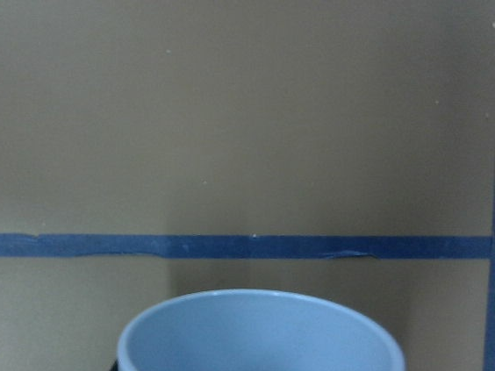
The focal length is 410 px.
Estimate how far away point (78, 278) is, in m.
0.168
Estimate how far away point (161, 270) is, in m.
0.170
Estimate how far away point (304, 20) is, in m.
0.163
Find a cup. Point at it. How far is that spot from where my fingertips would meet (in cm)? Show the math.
Where the fingertips would meet: at (246, 358), depth ≈ 16.0 cm
Cup: at (226, 354), depth ≈ 14.2 cm
Forward = object depth - fingertip depth = 14.2 - 16.0 = -1.8 cm
Right of the fingertips ≈ -0.8 cm
Down from the fingertips ≈ -0.8 cm
Straight-line distance = √(forward² + right² + down²) = √((-1.8)² + (-0.8)² + (-0.8)²) = 2.1 cm
